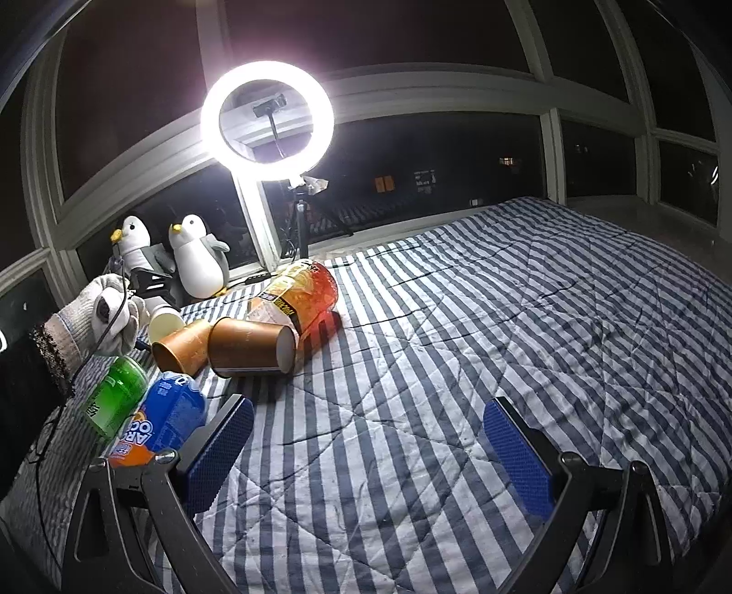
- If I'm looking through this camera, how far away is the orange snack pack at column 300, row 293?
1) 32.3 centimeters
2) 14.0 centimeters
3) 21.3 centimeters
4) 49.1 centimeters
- 1
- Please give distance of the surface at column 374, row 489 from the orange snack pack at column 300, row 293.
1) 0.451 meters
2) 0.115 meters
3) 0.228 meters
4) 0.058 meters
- 3
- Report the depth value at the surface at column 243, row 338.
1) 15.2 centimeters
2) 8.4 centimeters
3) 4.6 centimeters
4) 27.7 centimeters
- 4
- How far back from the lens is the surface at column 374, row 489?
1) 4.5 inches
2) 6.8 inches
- 2
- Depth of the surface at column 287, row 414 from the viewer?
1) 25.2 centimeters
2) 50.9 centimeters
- 1
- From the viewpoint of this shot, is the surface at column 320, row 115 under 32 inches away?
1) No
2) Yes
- 2
